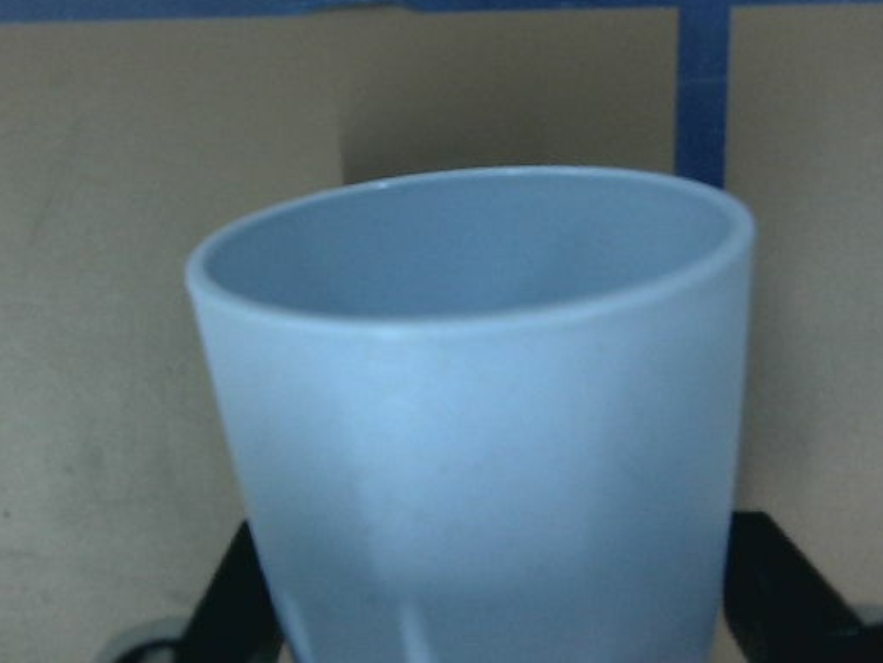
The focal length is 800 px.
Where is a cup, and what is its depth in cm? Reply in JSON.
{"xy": [477, 369], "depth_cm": 8.8}
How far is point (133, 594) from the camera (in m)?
0.171
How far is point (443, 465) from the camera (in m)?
0.093
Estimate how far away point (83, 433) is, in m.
0.164
